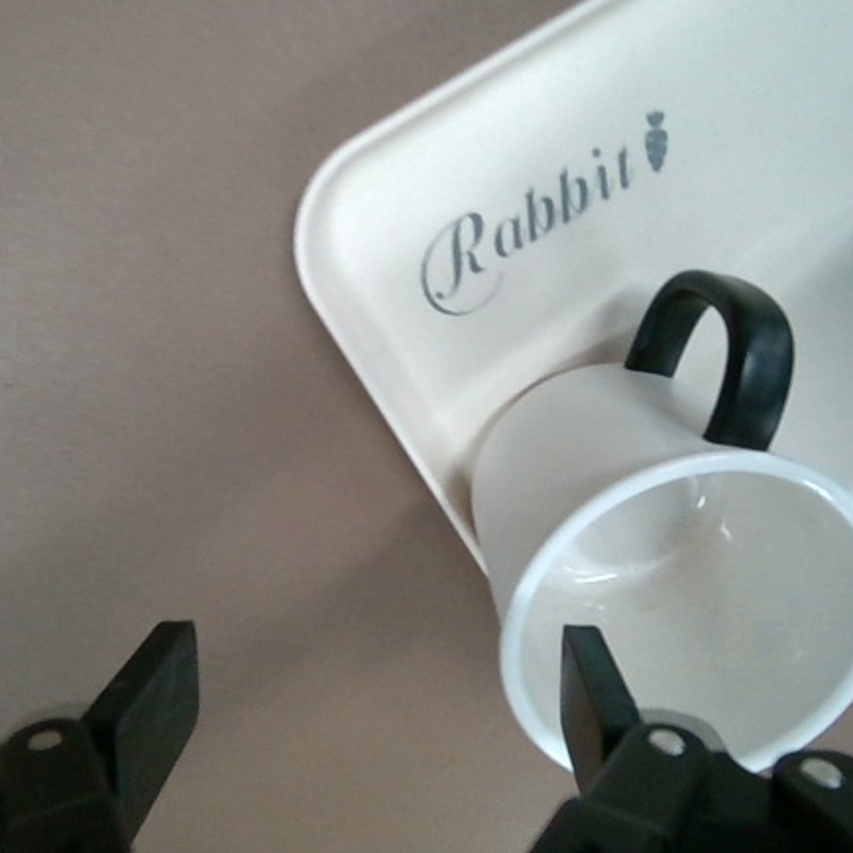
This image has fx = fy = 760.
Operator: Camera's-eye view: which sideways move, right or left, would carry the gripper clear of the black handle?
Robot: left
Operator: Working up from the photo's lower edge, would the black handle be met sooner than the cup?
Robot: no
Operator: To remove the black handle from the shot by discarding one half, right or left, which half goes?
Robot: right
Operator: Which way must the camera pan, left or right, for the cup to leave the frame without ever passing the middle?
Robot: left
